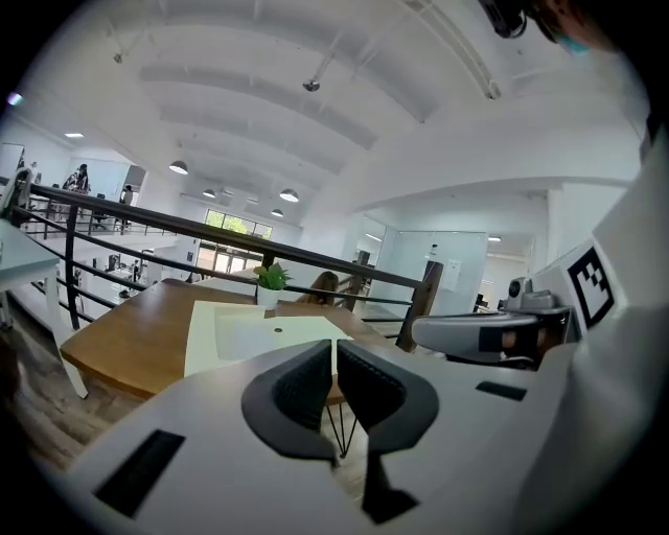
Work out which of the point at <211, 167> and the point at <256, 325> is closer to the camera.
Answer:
the point at <256, 325>
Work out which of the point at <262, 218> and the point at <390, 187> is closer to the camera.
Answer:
the point at <390, 187>
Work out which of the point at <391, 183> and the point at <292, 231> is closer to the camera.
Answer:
the point at <391, 183>
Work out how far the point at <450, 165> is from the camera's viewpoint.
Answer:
1.53 m
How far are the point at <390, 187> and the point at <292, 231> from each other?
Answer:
4.45 m
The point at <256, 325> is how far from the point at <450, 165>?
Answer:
2.50 m
